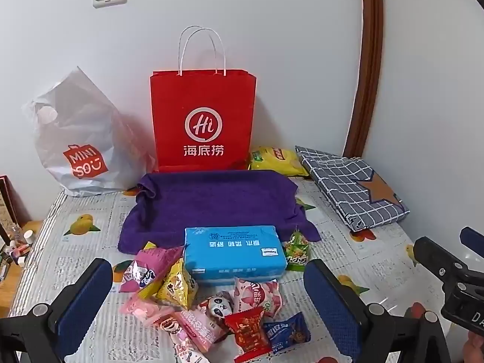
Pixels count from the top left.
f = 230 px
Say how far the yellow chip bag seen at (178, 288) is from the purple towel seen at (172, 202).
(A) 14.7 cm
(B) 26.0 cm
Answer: (B) 26.0 cm
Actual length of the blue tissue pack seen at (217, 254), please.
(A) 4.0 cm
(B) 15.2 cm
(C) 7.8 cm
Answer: (B) 15.2 cm
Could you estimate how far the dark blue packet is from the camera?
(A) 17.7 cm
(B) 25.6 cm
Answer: (B) 25.6 cm
